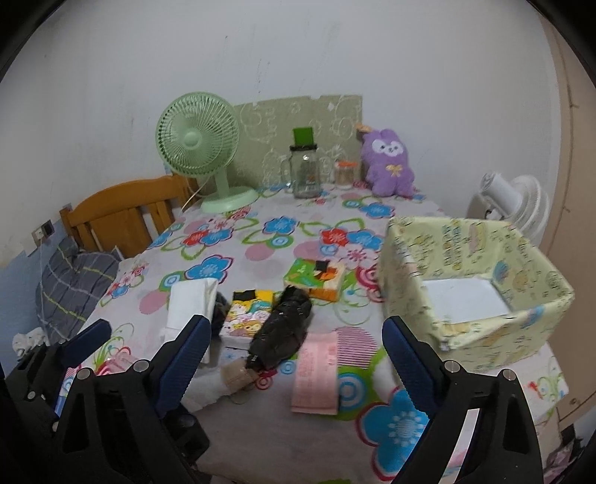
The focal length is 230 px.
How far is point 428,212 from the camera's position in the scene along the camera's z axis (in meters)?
0.48

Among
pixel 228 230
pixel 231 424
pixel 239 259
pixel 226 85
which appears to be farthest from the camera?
pixel 226 85

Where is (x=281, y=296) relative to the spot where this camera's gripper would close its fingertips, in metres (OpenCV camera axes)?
(-0.016, 0.006, 0.103)

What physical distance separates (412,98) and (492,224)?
559 mm

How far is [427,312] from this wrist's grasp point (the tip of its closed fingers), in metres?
0.08

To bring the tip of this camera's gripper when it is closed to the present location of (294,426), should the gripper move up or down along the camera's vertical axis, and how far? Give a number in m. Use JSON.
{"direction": "down", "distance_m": 0.111}

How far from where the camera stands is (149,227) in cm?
82.7

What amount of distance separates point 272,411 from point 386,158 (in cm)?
60.7

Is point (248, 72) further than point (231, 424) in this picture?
Yes

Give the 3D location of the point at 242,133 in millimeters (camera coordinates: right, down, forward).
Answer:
(-169, -385, 637)

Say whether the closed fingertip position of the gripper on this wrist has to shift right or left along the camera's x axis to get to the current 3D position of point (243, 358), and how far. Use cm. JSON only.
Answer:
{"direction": "left", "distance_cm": 5.3}

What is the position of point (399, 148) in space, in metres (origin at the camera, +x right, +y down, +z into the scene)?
(0.291, -0.302, 0.551)

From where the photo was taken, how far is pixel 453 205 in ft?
2.33

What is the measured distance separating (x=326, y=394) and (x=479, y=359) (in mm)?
139

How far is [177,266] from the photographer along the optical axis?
1.272 feet

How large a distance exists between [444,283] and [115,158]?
110.9cm

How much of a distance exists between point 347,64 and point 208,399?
80.9 centimetres

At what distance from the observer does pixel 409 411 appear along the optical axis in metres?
0.15

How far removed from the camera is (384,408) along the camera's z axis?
0.16 meters

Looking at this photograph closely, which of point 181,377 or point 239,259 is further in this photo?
point 239,259

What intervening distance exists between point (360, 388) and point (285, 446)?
3.44 inches

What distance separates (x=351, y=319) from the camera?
25.5 centimetres

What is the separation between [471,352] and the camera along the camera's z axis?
12.2 cm

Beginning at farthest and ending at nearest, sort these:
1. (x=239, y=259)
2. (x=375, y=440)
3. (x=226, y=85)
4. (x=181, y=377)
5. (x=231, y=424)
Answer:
(x=226, y=85) → (x=239, y=259) → (x=231, y=424) → (x=375, y=440) → (x=181, y=377)

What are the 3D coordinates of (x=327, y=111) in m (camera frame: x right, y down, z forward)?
(0.093, -0.433, 0.589)

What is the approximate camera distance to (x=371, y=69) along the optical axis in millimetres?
495

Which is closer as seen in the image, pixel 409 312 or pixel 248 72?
pixel 409 312
